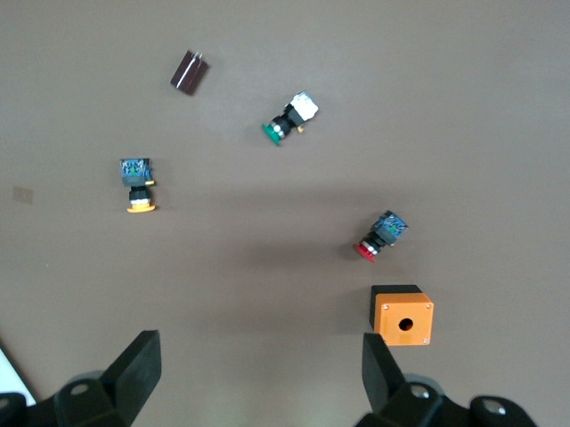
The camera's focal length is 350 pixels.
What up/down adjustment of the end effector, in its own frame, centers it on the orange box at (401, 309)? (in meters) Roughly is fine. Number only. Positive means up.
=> -0.12
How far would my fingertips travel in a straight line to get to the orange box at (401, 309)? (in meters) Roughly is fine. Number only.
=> 0.39
